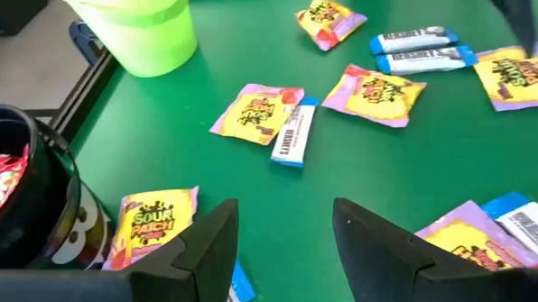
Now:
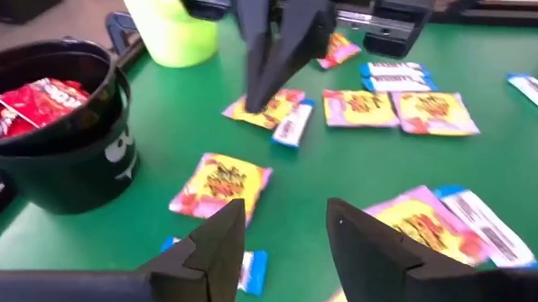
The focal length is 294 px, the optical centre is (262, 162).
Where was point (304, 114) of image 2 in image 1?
[307, 117]
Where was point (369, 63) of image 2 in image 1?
[380, 36]
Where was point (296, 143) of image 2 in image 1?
[301, 160]
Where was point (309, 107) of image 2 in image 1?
[311, 108]
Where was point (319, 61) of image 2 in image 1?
[316, 42]
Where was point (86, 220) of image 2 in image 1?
hidden
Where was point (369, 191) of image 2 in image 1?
[399, 215]
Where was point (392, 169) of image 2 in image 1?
[424, 180]
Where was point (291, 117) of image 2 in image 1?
[291, 125]
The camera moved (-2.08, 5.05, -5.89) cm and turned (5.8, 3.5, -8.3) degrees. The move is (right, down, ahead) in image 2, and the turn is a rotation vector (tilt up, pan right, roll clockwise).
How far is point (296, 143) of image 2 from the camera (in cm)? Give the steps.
Same point in image 1: (301, 160)
Lens distortion: small
Corrected for the turn = (301, 160) rotated by (-5.8, -3.5, 8.3) degrees = (281, 194)
Parallax in y = 194 - 143 = 51 px
Pixels from centre = 194 - 162 = 32 px
Depth = (focal length * move down - pixels from centre * move ahead) / parallax = (294 * 5.05 - 32 * (-5.89)) / 51 = (1484.7 - (-188.48)) / 51 = 1673.18 / 51 = 32.8 cm
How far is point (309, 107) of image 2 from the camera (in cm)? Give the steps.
Same point in image 1: (311, 108)
Lens distortion: small
Corrected for the turn = (311, 108) rotated by (-5.8, -3.5, 8.3) degrees = (297, 145)
Parallax in y = 145 - 107 = 38 px
Pixels from centre = 145 - 162 = -17 px
Depth = (focal length * move down - pixels from centre * move ahead) / parallax = (294 * 5.05 - (-17) * (-5.89)) / 38 = (1484.7 - 100.13) / 38 = 1384.57 / 38 = 36.4 cm
